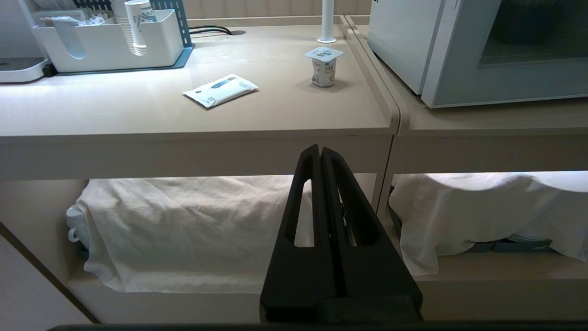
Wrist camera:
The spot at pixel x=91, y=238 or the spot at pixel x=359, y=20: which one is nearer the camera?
The spot at pixel x=91, y=238.
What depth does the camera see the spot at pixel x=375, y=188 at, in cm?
About 59.0 cm.
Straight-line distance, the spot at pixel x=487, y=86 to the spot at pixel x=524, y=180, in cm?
About 39.6 cm.
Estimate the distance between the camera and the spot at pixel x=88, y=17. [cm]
About 68.4 cm.
